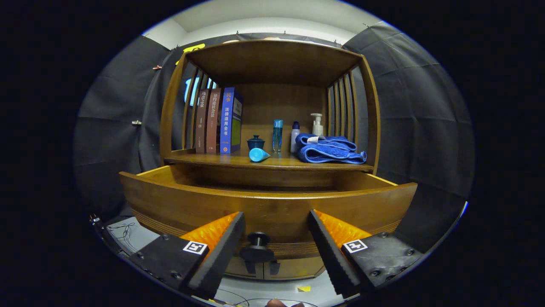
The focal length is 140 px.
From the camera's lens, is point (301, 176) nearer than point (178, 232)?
No

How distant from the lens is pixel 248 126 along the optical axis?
24.86 inches

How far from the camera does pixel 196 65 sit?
1.091 feet

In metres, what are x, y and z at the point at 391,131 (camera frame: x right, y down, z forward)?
(0.744, -0.205, 0.640)

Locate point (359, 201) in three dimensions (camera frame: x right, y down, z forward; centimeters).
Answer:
(11.1, 6.5, 15.2)

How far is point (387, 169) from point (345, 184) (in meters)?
0.60

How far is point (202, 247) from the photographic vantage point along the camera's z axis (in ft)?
0.21

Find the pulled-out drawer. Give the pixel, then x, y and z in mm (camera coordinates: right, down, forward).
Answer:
[268, 204], at (-8, 58, 147)

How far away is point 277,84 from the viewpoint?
0.59 metres

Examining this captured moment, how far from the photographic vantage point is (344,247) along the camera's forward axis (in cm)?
6.5

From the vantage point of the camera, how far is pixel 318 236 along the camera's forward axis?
102 millimetres

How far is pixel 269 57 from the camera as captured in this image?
0.35 m

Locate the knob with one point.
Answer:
[257, 247]

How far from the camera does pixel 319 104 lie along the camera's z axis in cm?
59.5

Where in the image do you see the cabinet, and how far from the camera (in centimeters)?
(272,64), 39.4 centimeters

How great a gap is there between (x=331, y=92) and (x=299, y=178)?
48.2cm

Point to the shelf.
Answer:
(268, 162)

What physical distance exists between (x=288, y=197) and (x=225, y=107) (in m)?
0.45

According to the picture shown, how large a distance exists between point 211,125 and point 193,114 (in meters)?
0.09

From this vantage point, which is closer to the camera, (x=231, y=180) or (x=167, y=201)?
(x=167, y=201)

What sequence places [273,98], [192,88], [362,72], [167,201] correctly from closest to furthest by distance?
[167,201]
[362,72]
[192,88]
[273,98]
